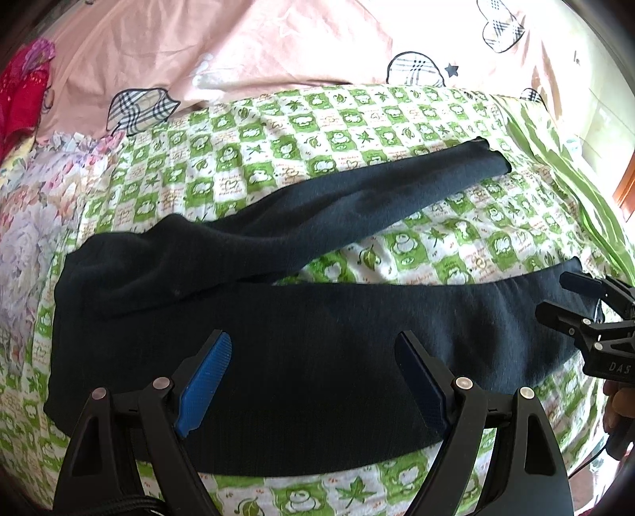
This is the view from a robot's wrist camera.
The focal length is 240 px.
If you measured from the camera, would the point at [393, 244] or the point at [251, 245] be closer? That's the point at [251, 245].
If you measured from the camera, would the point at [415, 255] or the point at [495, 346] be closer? That's the point at [495, 346].
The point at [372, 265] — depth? 22.2 centimetres from the camera.
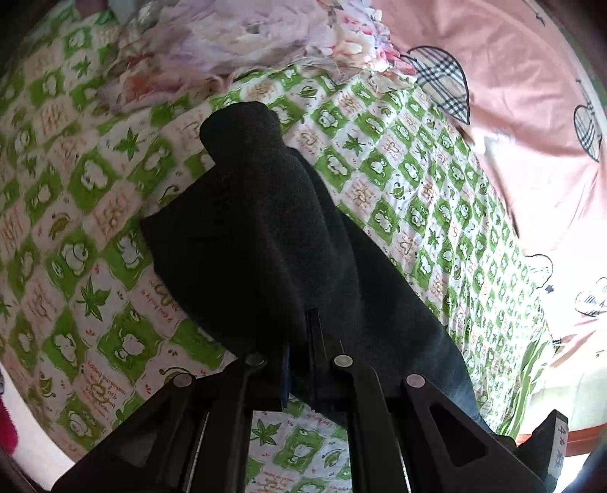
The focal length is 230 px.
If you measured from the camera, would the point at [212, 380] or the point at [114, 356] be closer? That's the point at [212, 380].
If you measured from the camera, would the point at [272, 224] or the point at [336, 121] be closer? That's the point at [272, 224].
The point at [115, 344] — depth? 11.6 centimetres from the camera.
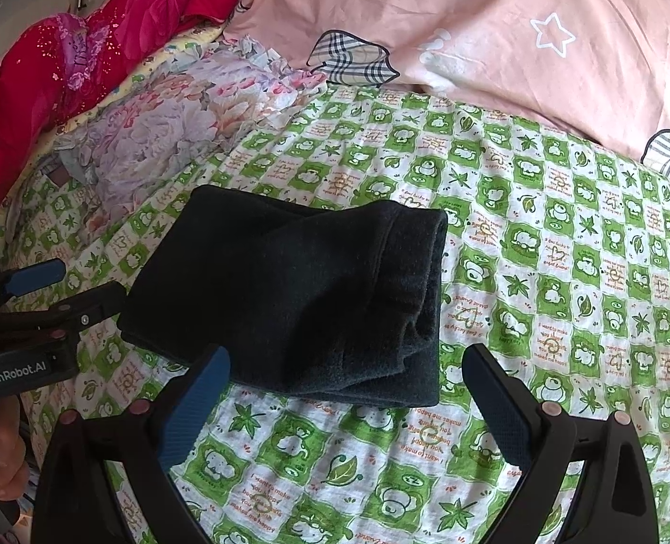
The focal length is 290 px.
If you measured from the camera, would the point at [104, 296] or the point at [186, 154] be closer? That's the point at [104, 296].
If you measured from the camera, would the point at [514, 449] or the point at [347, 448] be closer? That's the point at [514, 449].
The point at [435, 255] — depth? 18.5 centimetres from the camera.
